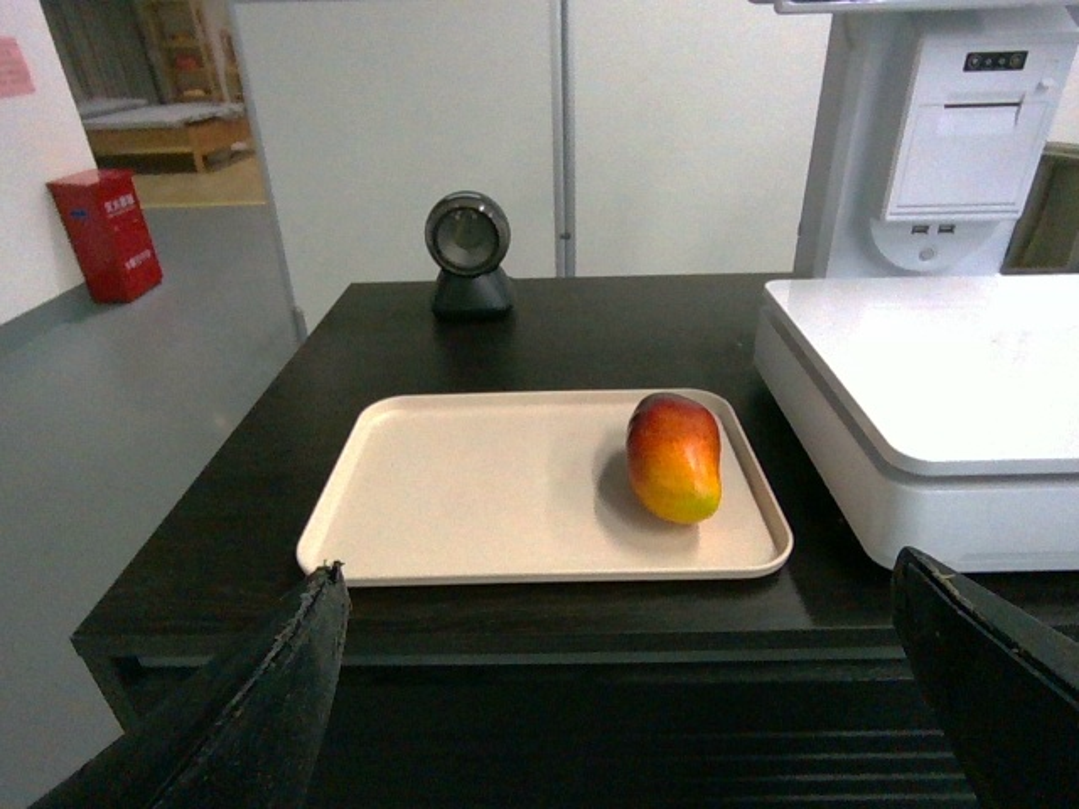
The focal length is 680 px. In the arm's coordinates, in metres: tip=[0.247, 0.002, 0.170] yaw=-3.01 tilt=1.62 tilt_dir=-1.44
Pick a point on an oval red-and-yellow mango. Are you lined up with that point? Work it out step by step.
Oval red-and-yellow mango: pixel (676, 454)
Where the gripper would land if lowered straight down: below the picture
Gap right in the picture: about 0.068 m
Gap up in the picture: about 0.286 m
Picture right, in the arm's axes = (cos(yaw), sin(yaw)) = (cos(-3.01), sin(-3.01)) = (-0.991, -0.131)
Picture up, in the arm's axes = (-sin(yaw), cos(yaw)) = (0.131, -0.991)
Move = gap right * picture right + gap up * picture up = 0.068 * (-0.991, -0.131) + 0.286 * (0.131, -0.991) = (-0.030, -0.292) m
Goal = tip + move = (0.247, 0.002) + (-0.030, -0.292) = (0.217, -0.290) m
Length of the move = sqrt((-0.030)^2 + (-0.292)^2) = 0.294 m
Lined up (within 0.02 m)? 0.294 >= 0.02, so no
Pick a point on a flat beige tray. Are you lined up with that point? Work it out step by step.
Flat beige tray: pixel (457, 487)
Where the gripper would land if lowered straight down: below the picture
Gap right in the picture: about -0.077 m
Gap up in the picture: about 0.332 m
Picture right, in the arm's axes = (cos(yaw), sin(yaw)) = (cos(-3.01), sin(-3.01)) = (-0.991, -0.131)
Picture up, in the arm's axes = (-sin(yaw), cos(yaw)) = (0.131, -0.991)
Move = gap right * picture right + gap up * picture up = -0.077 * (-0.991, -0.131) + 0.332 * (0.131, -0.991) = (0.120, -0.319) m
Goal = tip + move = (0.247, 0.002) + (0.120, -0.319) = (0.367, -0.317) m
Length of the move = sqrt(0.120^2 + (-0.319)^2) = 0.341 m
Lined up (within 0.02 m)? 0.341 >= 0.02, so no
